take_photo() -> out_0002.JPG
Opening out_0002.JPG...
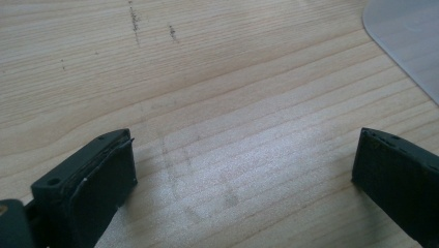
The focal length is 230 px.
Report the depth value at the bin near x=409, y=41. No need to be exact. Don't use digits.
one hundred thirty-two millimetres

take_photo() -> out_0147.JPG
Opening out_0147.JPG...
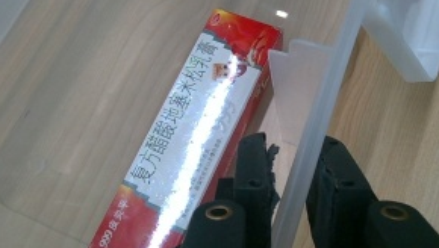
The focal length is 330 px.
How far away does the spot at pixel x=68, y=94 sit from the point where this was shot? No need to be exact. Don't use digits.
two hundred twenty-six millimetres

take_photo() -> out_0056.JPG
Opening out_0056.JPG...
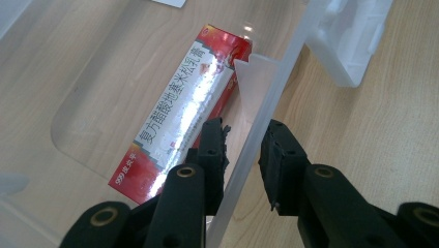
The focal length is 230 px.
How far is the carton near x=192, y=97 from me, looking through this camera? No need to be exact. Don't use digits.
one hundred sixty-five millimetres

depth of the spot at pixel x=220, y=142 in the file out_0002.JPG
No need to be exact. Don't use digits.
one hundred five millimetres

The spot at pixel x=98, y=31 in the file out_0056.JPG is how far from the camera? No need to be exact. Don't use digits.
two hundred twenty-six millimetres

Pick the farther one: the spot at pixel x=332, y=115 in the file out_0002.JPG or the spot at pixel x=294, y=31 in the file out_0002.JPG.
the spot at pixel x=294, y=31 in the file out_0002.JPG

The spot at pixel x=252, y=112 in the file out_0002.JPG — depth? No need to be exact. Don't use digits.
one hundred twelve millimetres

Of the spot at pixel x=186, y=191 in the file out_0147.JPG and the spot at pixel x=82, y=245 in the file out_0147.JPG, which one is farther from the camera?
the spot at pixel x=82, y=245 in the file out_0147.JPG

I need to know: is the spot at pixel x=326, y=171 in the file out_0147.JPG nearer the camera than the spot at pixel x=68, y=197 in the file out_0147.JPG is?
yes

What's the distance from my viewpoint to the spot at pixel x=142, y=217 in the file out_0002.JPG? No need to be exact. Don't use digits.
ninety-one millimetres

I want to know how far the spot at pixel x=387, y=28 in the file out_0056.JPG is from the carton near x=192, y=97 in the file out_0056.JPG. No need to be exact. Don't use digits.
one hundred seventy-six millimetres

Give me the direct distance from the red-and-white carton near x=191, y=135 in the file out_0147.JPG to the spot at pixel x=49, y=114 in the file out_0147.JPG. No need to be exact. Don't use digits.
one hundred twelve millimetres

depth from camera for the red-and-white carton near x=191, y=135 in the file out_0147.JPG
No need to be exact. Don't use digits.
one hundred sixty-nine millimetres

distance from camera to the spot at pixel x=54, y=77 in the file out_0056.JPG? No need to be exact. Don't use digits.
two hundred nineteen millimetres

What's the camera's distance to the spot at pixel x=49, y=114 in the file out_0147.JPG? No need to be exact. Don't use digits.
two hundred twenty-five millimetres

